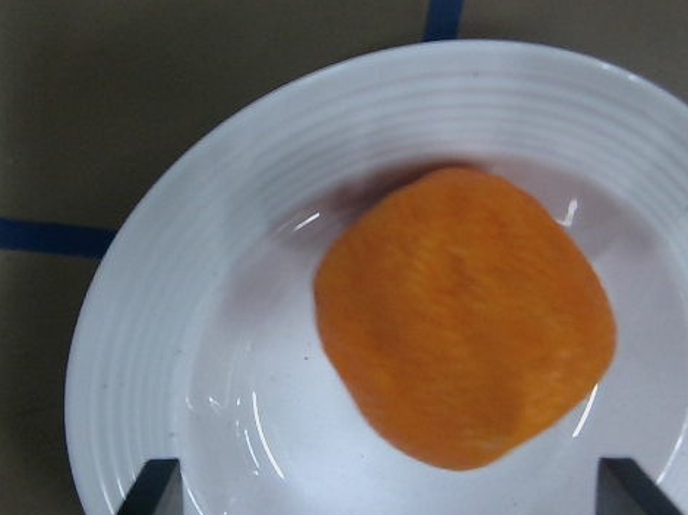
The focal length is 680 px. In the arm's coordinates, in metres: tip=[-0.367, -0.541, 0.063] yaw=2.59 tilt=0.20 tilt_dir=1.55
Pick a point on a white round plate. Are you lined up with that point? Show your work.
White round plate: at (198, 363)
Where the gripper would land: (367, 422)
Error right in the picture ≈ -0.047 m
Error up in the picture ≈ 0.009 m
Picture right, in the arm's axes = (cos(yaw), sin(yaw)) = (cos(2.59), sin(2.59)) = (-0.852, 0.524)
Picture up, in the arm's axes = (-sin(yaw), cos(yaw)) = (-0.524, -0.852)
Move = error right × picture right + error up × picture up = -0.047 × (-0.852, 0.524) + 0.009 × (-0.524, -0.852) = (0.035, -0.032) m
Goal = tip + move = (-0.367, -0.541) + (0.035, -0.032) = (-0.332, -0.573) m
Distance to move = √(0.035² + (-0.032)²) = 0.047 m
Lined up (within 0.02 m)? 0.047 ≥ 0.02, so no
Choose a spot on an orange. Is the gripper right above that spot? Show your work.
Orange: at (467, 326)
Where the gripper would land: (367, 422)
Error right in the picture ≈ 0.025 m
Error up in the picture ≈ 0.030 m
Picture right, in the arm's axes = (cos(yaw), sin(yaw)) = (cos(2.59), sin(2.59)) = (-0.852, 0.524)
Picture up, in the arm's axes = (-sin(yaw), cos(yaw)) = (-0.524, -0.852)
Move = error right × picture right + error up × picture up = 0.025 × (-0.852, 0.524) + 0.030 × (-0.524, -0.852) = (-0.037, -0.012) m
Goal = tip + move = (-0.367, -0.541) + (-0.037, -0.012) = (-0.404, -0.553) m
Distance to move = √((-0.037)² + (-0.012)²) = 0.039 m
Lined up (within 0.02 m)? 0.039 ≥ 0.02, so no
